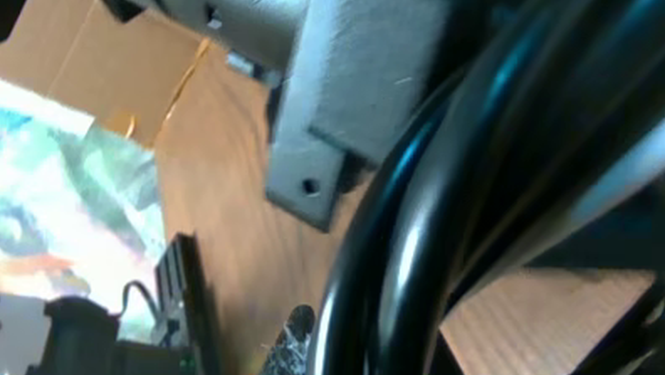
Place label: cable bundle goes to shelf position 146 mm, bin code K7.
**Question:** how far away is point 14,335 from the camera in this shot
**Answer:** approximately 40.3 centimetres

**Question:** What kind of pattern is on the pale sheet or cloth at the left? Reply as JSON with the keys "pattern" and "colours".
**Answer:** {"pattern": "blurry, irregular patches", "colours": ["green", "blue", "white", "pink"]}

**Question:** Which one is farther, camera-wise: point 580,66 or point 162,81?
**Answer:** point 162,81

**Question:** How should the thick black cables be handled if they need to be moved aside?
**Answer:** Move them gently in a loose curve, without kinking them or pulling hard on their ends.

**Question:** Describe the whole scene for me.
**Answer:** Thick, glossy black cables run through the foreground, next to dark grey and black mechanical parts. Behind them is a brown wood-like surface, with a sheet or cloth in blurry pastel colours on the left. More black equipment sits near the lower left, and much of the view is out of focus.

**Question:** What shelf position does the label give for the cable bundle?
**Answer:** The label gives a shelf position of 146 mm.

**Question:** Say the depth of the grey bracket seen at 356,47.
**Answer:** approximately 6.9 centimetres

